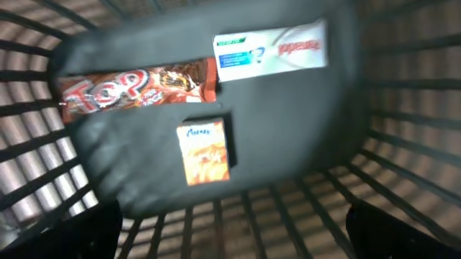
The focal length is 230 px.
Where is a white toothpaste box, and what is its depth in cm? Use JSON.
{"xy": [272, 52], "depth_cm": 25.1}
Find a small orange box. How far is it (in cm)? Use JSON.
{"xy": [207, 152], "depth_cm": 27.1}
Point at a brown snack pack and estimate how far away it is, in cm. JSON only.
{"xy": [137, 88], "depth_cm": 25.9}
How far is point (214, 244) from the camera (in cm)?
23.3
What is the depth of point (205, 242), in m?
0.239
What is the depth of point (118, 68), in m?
0.270
